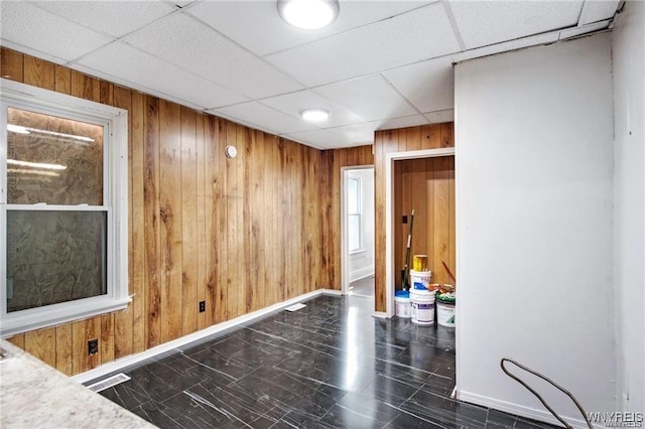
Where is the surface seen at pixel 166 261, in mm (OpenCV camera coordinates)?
(-1485, 447, 3197)

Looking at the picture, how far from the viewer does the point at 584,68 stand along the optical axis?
6.63 ft

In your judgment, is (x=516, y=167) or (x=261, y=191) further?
(x=261, y=191)

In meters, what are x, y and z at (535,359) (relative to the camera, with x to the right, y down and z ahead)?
(1.34, 0.91, 2.11)

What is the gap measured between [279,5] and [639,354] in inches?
95.3

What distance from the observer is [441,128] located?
3.98 m

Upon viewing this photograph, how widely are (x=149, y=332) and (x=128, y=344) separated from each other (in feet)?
0.65

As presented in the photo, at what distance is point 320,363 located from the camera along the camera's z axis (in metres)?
2.96

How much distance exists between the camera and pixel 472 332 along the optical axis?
2312 mm

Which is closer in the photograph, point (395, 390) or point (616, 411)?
point (616, 411)

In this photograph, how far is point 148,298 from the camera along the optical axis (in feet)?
9.97

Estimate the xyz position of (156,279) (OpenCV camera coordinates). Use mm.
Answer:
(-1538, 603, 3109)

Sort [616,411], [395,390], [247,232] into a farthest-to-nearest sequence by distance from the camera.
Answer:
[247,232] > [395,390] > [616,411]

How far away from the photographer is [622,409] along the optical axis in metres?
1.85

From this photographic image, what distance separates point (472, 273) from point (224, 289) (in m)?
2.65

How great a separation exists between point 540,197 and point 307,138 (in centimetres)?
325

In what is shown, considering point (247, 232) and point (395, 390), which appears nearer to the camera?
point (395, 390)

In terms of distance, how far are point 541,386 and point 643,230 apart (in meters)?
1.15

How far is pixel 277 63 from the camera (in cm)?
239

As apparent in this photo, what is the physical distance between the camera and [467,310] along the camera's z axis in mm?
2336

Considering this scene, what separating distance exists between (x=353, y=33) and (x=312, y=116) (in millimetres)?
1644

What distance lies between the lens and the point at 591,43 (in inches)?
79.0

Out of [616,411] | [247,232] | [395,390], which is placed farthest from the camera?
[247,232]
